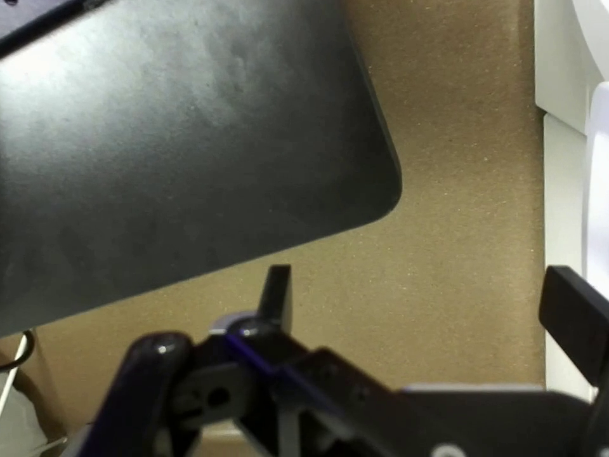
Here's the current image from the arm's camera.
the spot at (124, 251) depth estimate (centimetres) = 25.9
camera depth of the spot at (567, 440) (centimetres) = 8.0
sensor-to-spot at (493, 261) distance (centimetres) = 92.7
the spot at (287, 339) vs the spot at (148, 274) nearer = spot at (287, 339)
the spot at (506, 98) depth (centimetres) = 80.8
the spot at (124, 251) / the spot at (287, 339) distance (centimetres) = 17.5
